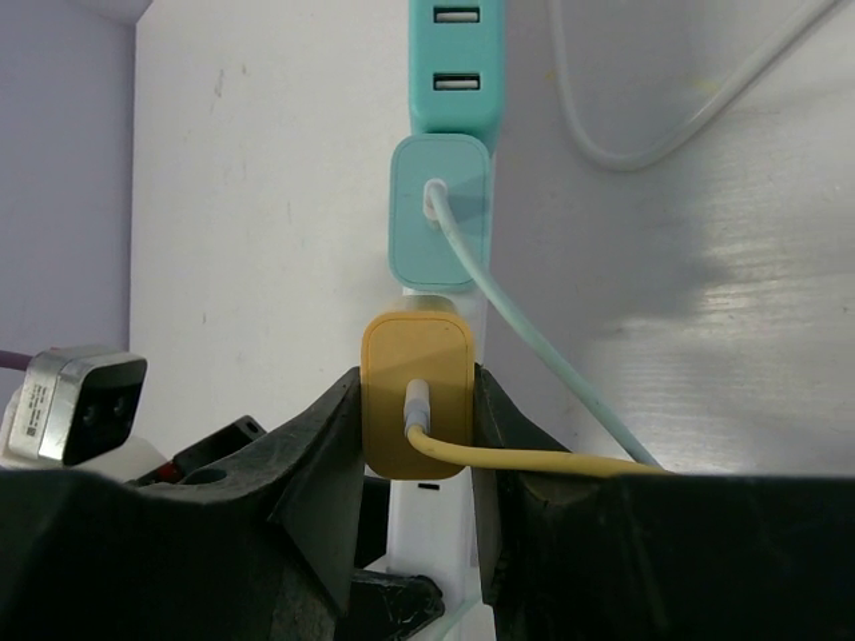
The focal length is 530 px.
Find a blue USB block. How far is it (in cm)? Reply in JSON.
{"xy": [456, 34], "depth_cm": 13.6}
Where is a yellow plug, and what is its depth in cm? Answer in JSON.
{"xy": [422, 341], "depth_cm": 12.9}
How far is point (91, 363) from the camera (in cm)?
20.3
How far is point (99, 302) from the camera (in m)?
0.631
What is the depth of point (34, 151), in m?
0.595
